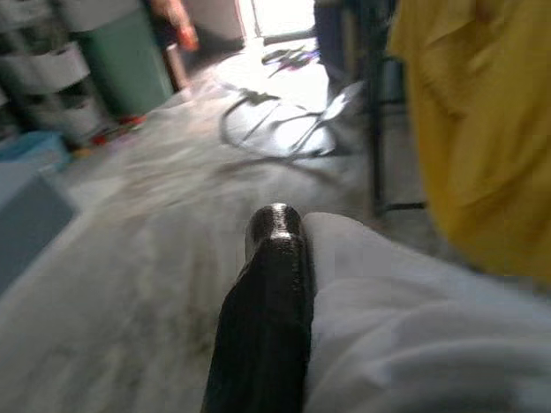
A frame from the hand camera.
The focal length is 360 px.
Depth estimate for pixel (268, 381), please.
The camera is 3 inches from pixel (268, 381).
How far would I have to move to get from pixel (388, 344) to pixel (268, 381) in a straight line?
About 1 inch, straight-line.
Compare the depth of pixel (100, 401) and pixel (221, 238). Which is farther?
Pixel (221, 238) is the more distant one.
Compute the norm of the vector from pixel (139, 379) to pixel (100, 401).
The distance is about 4 inches.
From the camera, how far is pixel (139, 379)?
34 inches.
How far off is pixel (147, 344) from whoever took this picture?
It's about 36 inches away.
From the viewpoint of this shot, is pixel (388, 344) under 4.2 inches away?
yes
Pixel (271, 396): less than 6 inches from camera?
yes
